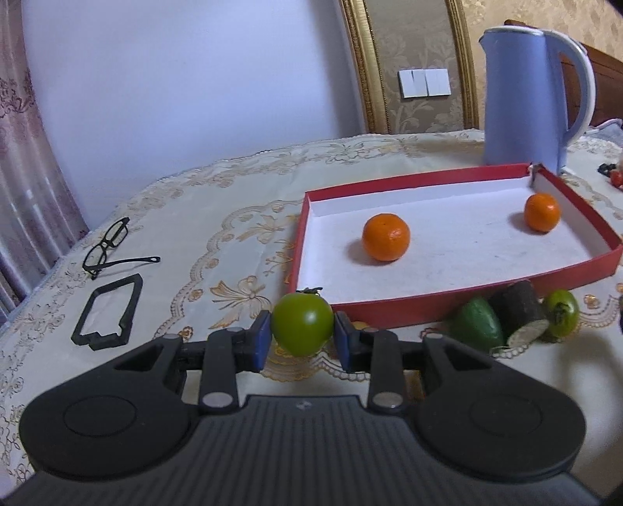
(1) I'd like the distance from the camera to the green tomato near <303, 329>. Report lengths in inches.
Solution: 5.1 inches.
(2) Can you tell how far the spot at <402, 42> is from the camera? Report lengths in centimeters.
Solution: 67.9 centimeters.
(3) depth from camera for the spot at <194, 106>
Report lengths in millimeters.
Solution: 846 millimeters.
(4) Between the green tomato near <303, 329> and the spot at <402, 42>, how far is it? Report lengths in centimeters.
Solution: 90.4 centimeters.
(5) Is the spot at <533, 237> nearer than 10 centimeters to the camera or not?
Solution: No.
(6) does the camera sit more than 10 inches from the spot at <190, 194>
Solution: Yes.
